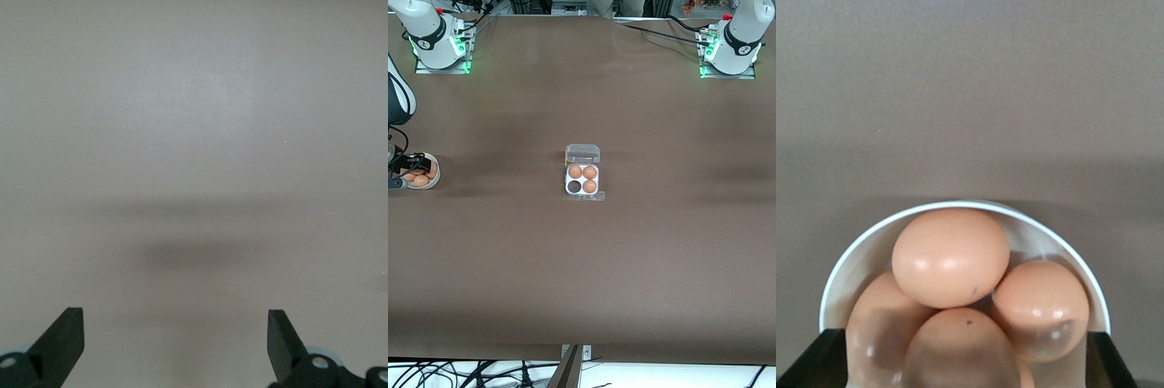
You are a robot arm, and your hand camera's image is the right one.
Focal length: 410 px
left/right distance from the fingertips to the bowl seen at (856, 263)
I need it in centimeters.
4.8 cm left.
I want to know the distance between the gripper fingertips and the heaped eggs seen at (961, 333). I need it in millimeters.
15 mm.
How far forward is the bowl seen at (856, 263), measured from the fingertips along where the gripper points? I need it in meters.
0.013 m.
